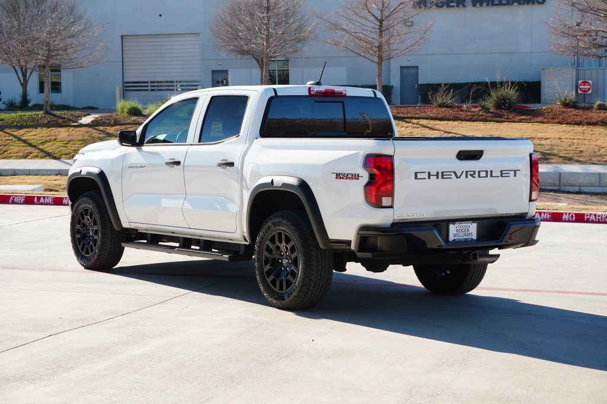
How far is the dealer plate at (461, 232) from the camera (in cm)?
952.4
